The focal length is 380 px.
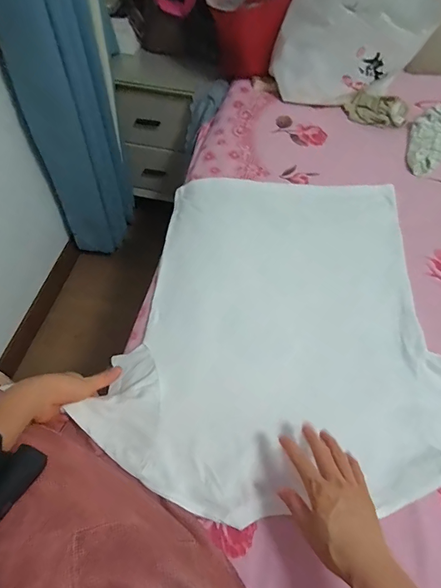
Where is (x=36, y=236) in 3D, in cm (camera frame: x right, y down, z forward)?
(-57.2, -17.7, 120.4)

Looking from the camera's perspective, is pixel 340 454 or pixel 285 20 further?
pixel 285 20

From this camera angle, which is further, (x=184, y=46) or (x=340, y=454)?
(x=184, y=46)

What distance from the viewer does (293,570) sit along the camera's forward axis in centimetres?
46.8

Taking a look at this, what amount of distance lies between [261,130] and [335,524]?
82.0 centimetres

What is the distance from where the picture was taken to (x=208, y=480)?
518mm

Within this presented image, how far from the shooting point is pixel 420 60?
1043 mm

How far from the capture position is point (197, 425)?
1.832 ft

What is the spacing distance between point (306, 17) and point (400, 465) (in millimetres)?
862

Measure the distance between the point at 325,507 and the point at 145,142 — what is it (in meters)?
1.127

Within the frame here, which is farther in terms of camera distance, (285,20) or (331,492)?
(285,20)

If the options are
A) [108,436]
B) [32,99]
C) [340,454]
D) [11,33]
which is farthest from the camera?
[32,99]

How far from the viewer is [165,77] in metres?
1.201

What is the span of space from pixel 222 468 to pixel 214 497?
3.8cm

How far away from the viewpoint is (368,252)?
731 millimetres

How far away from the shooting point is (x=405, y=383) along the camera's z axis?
59.8 cm

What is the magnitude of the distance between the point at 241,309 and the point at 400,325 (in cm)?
27.6

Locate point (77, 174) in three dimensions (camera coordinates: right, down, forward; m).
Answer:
(-0.425, -0.350, 1.158)

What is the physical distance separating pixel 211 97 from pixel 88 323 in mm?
762

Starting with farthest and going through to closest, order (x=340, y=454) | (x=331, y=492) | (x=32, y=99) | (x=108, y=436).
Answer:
(x=32, y=99) > (x=108, y=436) > (x=340, y=454) > (x=331, y=492)

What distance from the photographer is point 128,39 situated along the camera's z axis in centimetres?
116.8

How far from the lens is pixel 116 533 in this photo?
37.2 cm

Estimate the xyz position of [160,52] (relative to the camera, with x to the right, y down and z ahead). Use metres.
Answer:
(-0.174, -0.696, 1.146)
